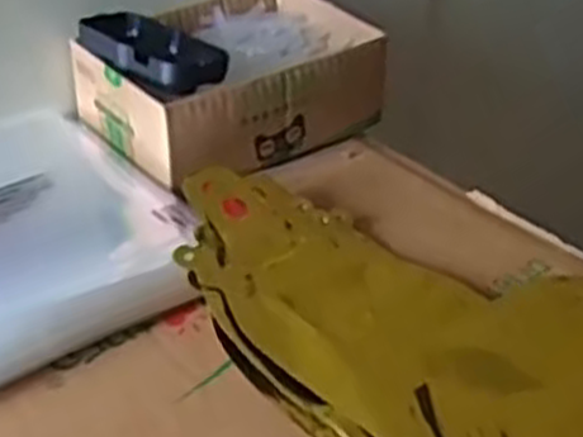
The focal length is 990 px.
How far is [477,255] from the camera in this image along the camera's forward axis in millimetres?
609

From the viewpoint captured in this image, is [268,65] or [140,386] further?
[268,65]

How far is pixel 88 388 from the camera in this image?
1.649 feet

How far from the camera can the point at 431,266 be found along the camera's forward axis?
1.984ft

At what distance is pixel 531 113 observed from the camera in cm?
179.0

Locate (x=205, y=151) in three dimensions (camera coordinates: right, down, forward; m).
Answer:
(-0.055, -0.043, 0.629)

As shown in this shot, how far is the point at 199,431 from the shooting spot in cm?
47.9

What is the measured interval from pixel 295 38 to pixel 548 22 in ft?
3.600

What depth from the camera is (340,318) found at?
536 millimetres

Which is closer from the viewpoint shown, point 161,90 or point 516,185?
point 161,90

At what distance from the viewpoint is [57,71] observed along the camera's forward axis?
2.397ft

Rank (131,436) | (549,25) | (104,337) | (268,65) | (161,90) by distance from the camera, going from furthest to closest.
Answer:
(549,25) > (268,65) > (161,90) > (104,337) > (131,436)

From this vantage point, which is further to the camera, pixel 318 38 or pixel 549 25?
pixel 549 25

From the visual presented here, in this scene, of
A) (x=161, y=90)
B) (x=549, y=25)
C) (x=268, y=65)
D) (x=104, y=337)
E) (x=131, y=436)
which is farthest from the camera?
(x=549, y=25)

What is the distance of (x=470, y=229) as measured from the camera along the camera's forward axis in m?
0.625

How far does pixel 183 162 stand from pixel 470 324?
8.03 inches

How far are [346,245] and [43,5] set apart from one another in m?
0.357

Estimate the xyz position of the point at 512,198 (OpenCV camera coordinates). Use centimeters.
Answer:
(40.9, -3.8, 186.7)

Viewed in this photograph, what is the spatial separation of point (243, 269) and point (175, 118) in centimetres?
11.9

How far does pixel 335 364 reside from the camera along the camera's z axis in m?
0.511

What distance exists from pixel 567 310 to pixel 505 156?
1.332m

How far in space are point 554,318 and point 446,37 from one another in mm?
451

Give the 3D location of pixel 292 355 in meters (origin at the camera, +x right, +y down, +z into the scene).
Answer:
(0.000, 0.070, 0.506)
